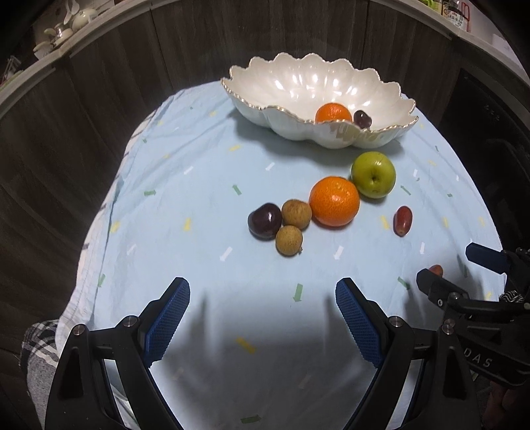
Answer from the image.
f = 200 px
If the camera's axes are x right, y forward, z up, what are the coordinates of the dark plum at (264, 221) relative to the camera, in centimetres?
(0.1, 16.2, 0.2)
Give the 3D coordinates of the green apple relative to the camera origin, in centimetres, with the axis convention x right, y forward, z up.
(10.4, 16.7, 5.2)
